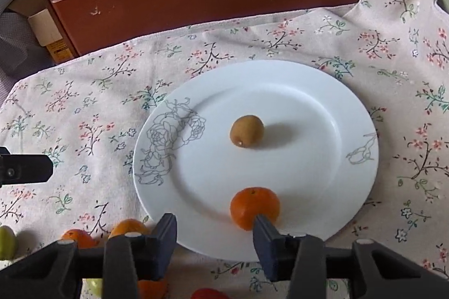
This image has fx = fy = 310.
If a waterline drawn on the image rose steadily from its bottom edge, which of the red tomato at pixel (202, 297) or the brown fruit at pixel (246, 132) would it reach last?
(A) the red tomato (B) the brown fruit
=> B
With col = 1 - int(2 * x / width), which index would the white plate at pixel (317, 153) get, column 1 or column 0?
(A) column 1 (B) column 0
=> B
